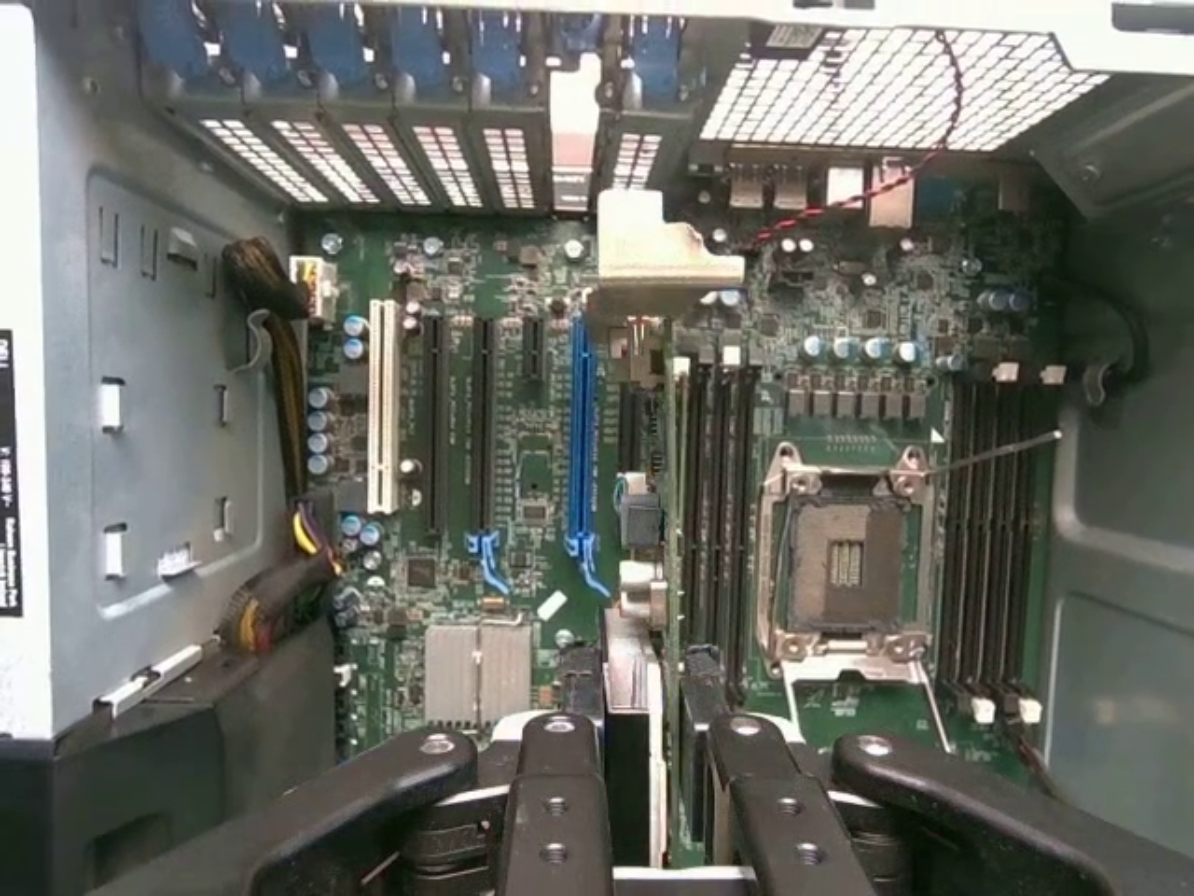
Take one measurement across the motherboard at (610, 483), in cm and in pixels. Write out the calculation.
Physical span: about 31.6 cm
Edge pixels: (317, 488), (1046, 478)
Apparent span = sqrt((1046 - 317)^2 + (488 - 478)^2) = 729 px
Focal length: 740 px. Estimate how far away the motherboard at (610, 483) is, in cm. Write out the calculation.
Depth = focal length * physical span / apparent span = 740 * 31.6 / 729 = 32.1 cm
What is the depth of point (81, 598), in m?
0.177
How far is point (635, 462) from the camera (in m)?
0.310
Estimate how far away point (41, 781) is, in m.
0.163
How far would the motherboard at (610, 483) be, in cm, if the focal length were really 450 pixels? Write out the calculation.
Depth = focal length * physical span / apparent span = 450 * 31.6 / 729 = 19.5 cm
